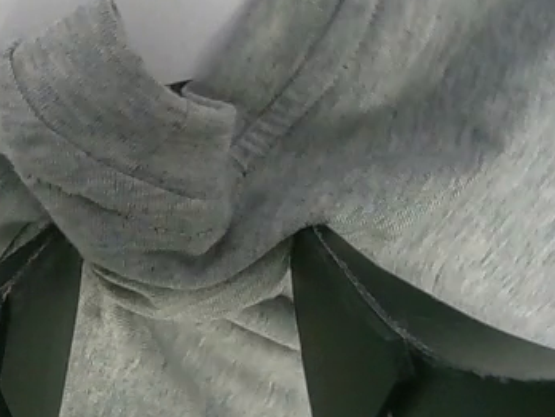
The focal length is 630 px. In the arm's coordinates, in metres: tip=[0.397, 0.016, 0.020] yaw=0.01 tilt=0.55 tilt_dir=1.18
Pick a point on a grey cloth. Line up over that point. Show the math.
Grey cloth: pixel (447, 80)
Where the gripper would land: (181, 232)
Offset right in the picture ≈ 0.063 m
Offset up in the picture ≈ 0.034 m
Picture right, in the arm's axes = (cos(yaw), sin(yaw)) = (cos(0.01), sin(0.01)) = (1.000, 0.010)
Picture up, in the arm's axes = (-sin(yaw), cos(yaw)) = (-0.010, 1.000)
Move = offset right × picture right + offset up × picture up = 0.063 × (1.000, 0.010) + 0.034 × (-0.010, 1.000) = (0.063, 0.035) m
Goal = tip + move = (0.397, 0.016) + (0.063, 0.035) = (0.460, 0.051) m
Distance to move = √(0.063² + 0.035²) = 0.072 m
Lined up already (within 0.02 m)? 0.072 ≥ 0.02, so no
